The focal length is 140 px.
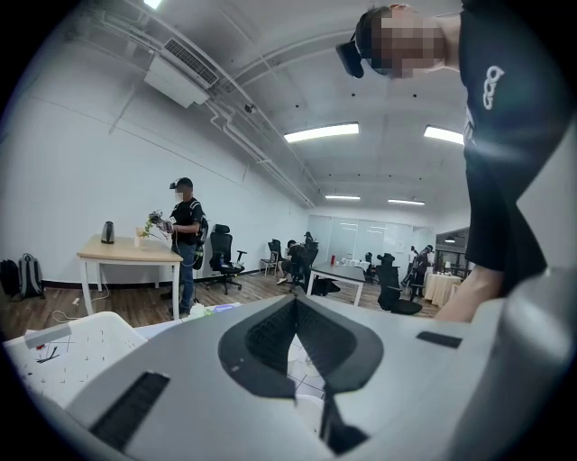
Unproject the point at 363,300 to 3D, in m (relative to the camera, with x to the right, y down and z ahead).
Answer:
(1.650, 1.598, 2.681)

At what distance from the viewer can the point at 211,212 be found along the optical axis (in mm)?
2381

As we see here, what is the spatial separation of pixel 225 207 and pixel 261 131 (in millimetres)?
1894

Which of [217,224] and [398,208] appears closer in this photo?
[217,224]

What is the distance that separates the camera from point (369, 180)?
4.369m

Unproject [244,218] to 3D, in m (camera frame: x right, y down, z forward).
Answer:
(-1.102, -0.281, 3.154)

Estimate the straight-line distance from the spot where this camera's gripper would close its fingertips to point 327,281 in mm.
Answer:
2275

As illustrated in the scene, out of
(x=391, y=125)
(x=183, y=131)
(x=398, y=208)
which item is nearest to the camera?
(x=183, y=131)

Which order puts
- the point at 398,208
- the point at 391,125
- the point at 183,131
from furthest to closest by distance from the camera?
the point at 398,208 > the point at 391,125 > the point at 183,131

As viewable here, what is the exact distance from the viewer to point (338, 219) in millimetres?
5518

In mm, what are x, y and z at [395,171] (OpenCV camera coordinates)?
(3282, -1850, 3483)

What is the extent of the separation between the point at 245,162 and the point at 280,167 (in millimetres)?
1109

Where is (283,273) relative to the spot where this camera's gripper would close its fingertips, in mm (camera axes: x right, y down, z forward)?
(-200, 1070, 3325)

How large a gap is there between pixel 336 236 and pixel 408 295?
3310 millimetres

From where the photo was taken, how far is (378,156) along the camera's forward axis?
3.057 metres

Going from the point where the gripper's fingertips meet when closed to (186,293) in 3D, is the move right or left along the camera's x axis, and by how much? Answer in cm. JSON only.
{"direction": "left", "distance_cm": 136.1}

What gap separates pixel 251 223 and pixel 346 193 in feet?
14.113

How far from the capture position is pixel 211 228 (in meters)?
2.414

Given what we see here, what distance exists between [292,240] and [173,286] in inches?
104.38

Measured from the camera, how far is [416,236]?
3.988m

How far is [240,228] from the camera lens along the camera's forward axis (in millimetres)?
3068

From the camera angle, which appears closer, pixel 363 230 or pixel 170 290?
pixel 170 290

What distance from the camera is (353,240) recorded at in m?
5.063

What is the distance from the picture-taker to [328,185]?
218.25 inches

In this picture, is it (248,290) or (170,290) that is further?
(248,290)

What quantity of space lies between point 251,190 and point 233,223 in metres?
0.964

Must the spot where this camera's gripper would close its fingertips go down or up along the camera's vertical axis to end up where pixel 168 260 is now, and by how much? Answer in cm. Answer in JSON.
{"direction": "down", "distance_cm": 24.2}
